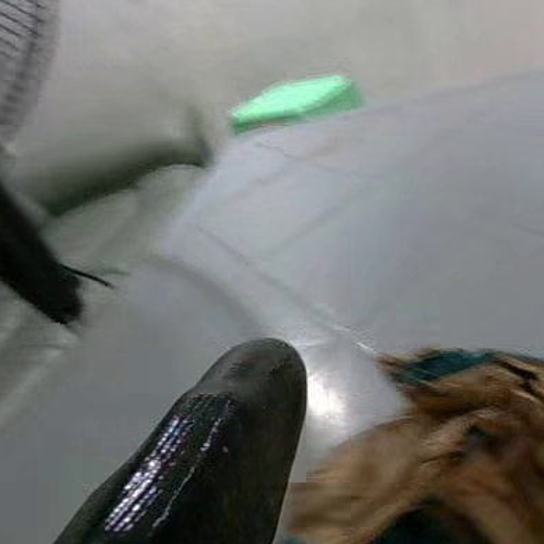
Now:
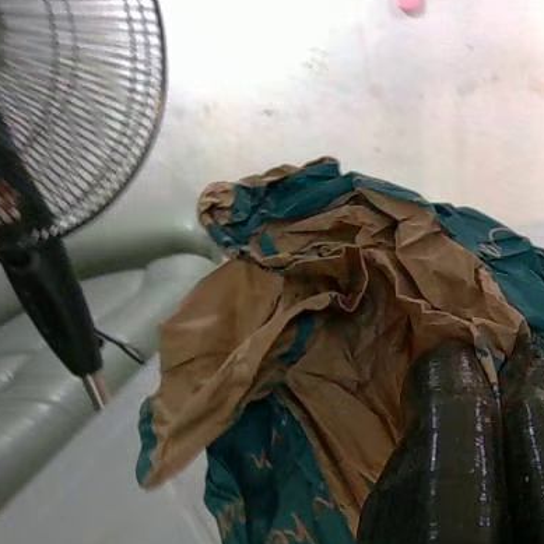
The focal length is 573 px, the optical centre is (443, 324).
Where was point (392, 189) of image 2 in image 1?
moved
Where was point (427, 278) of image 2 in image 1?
moved
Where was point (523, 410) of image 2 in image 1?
on the gripper
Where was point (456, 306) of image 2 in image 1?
moved
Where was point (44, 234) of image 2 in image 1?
out of view
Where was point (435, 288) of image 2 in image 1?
moved
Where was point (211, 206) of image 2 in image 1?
moved
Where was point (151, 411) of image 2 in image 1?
on the gripper
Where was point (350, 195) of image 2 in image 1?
moved
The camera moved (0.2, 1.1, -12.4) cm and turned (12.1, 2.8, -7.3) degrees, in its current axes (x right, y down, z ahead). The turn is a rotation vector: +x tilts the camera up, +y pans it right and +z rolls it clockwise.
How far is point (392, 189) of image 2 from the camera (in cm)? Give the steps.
Match in image 1: it moved, so can't triangulate
Estimated depth: about 13.0 cm
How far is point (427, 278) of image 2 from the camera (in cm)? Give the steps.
Match in image 1: it moved, so can't triangulate
Estimated depth: about 11.3 cm
